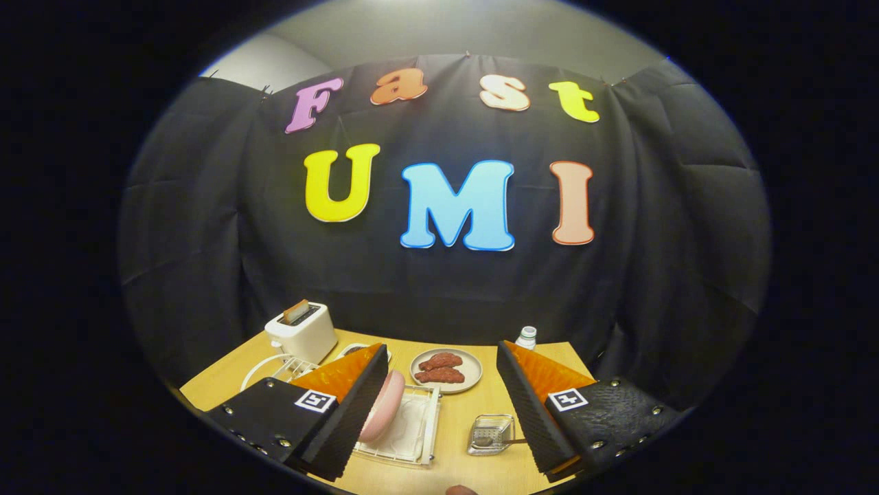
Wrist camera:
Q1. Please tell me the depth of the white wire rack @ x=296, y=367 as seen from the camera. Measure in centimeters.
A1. 43.1 cm.

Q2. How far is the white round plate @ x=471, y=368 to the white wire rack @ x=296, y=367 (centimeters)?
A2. 49.4 cm.

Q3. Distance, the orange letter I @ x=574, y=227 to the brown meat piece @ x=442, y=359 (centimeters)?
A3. 60.4 cm.

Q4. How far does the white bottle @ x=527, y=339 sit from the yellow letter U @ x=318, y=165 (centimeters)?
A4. 89.2 cm.

